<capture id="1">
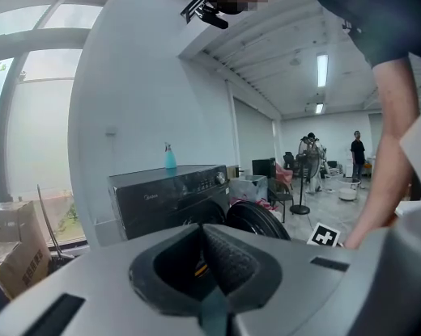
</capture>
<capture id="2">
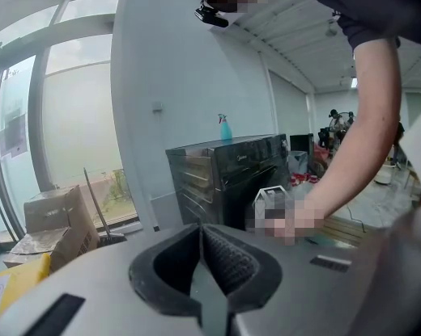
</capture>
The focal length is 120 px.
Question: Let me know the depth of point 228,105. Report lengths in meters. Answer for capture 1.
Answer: About 2.23 m

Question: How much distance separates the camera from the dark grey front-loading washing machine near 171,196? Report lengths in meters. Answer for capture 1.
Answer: About 0.45 m

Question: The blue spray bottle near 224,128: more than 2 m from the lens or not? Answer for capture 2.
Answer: No

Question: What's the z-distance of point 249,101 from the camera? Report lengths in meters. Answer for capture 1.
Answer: About 3.08 m

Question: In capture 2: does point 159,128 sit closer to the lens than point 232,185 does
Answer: No

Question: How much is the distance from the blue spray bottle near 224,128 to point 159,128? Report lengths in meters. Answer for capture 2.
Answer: About 0.58 m

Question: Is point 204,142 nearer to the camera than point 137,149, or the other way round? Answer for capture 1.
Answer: Point 137,149

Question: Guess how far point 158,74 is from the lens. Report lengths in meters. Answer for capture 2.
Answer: About 0.91 m

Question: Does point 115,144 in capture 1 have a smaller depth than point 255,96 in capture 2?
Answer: Yes

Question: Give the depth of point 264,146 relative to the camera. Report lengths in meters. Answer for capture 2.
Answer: About 0.49 m

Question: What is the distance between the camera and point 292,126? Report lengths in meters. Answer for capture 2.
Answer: About 2.98 m

